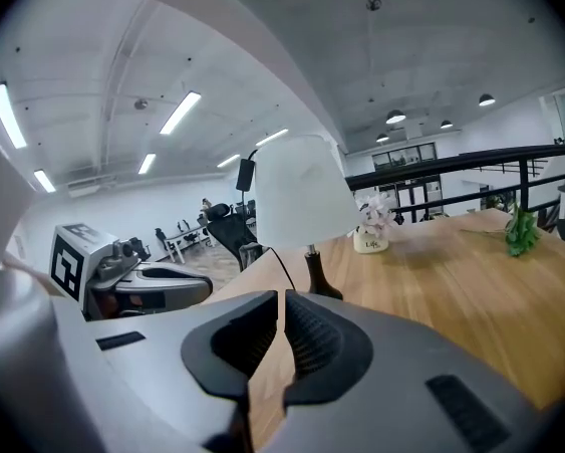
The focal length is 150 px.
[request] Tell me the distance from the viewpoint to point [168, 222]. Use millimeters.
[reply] Point [168, 222] sits about 5126mm away.
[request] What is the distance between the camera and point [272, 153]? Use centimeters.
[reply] Maybe 23.8cm.
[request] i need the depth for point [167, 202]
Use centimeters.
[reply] That's 513.8cm.
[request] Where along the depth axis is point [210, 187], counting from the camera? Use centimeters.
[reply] About 652.6cm.
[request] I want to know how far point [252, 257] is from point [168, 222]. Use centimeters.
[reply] They're about 567.2cm apart.
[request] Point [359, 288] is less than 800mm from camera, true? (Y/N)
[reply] Y
